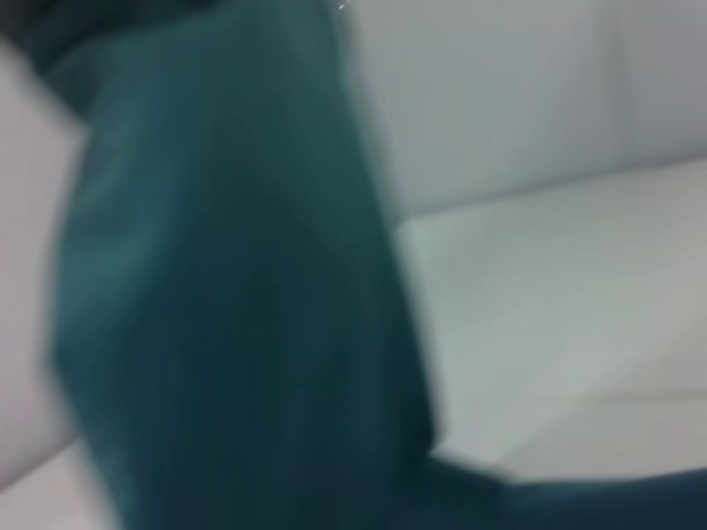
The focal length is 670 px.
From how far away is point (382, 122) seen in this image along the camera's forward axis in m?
1.10

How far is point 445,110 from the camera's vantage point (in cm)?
103.2

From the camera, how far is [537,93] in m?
0.94

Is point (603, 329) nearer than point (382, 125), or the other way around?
point (603, 329)

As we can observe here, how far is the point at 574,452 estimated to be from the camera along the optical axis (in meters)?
0.38

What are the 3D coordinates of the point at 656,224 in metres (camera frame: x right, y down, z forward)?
(0.307, -0.044, 0.699)

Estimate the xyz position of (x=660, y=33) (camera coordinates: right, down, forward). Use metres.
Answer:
(0.370, -0.288, 0.834)

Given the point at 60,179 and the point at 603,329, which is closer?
the point at 603,329

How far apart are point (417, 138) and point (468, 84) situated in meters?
0.12

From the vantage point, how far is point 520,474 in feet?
1.23

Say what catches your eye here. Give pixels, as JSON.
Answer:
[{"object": "shirt", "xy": [221, 308]}]

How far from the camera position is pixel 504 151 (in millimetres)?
1001

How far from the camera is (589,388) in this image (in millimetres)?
435

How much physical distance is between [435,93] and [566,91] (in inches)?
7.90

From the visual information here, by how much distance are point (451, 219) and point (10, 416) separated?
679 millimetres

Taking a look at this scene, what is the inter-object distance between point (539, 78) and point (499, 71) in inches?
2.36

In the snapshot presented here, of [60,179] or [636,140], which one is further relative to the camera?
[636,140]

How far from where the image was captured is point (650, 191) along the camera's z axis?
831 millimetres
